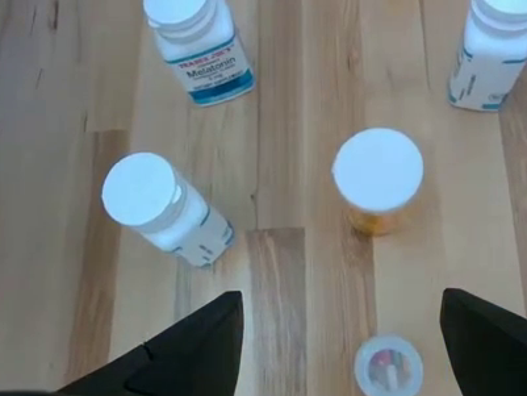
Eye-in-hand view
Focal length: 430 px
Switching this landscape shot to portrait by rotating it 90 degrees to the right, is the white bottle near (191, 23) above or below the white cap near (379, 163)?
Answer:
above
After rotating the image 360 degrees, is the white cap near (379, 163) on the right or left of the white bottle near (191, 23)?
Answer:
right
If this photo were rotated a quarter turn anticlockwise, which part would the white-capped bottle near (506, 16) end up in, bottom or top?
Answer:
top
